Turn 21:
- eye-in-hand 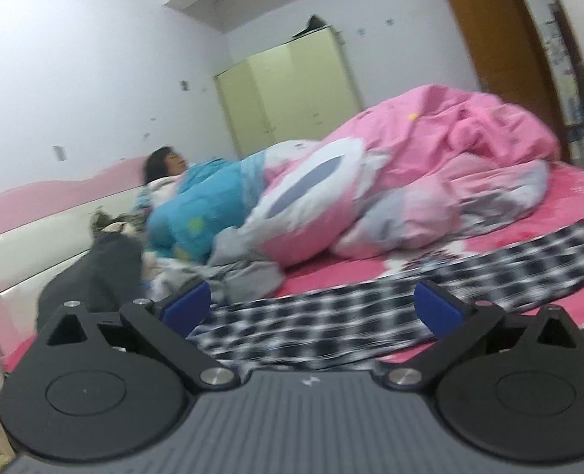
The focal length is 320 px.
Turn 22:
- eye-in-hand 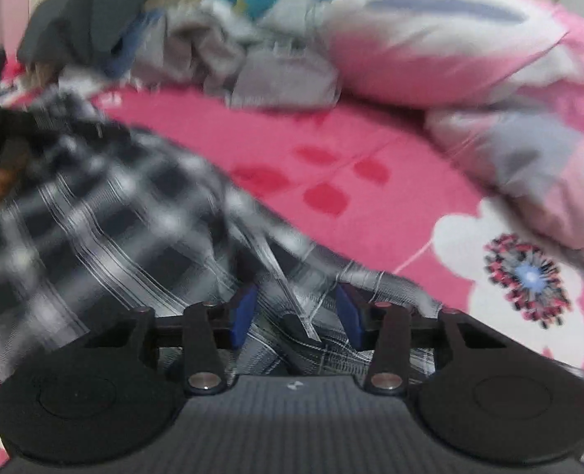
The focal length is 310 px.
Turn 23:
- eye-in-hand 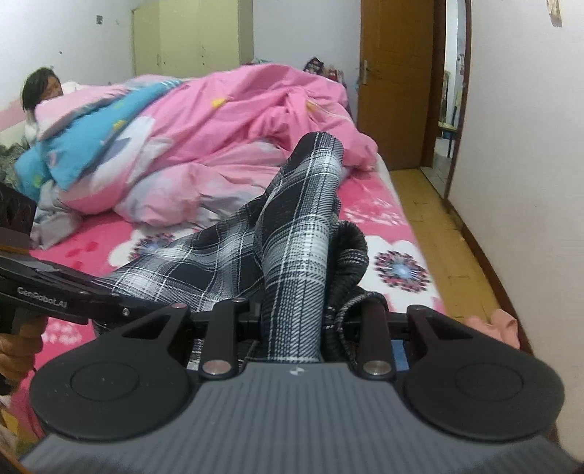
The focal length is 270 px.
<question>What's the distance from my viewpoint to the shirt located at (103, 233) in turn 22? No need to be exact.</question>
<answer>about 20cm</answer>
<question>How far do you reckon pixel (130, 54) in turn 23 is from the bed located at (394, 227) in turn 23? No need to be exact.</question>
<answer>about 258cm</answer>
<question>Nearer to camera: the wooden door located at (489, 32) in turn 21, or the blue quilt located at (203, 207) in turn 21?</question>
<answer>the blue quilt</answer>
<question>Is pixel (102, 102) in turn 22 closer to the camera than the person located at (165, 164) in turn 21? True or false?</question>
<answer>true</answer>
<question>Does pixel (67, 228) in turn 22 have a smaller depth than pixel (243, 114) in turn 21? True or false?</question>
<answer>true</answer>
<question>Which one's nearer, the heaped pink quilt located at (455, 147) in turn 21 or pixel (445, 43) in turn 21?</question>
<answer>the heaped pink quilt located at (455, 147) in turn 21</answer>
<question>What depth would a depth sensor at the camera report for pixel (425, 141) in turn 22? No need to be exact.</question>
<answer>about 43cm</answer>
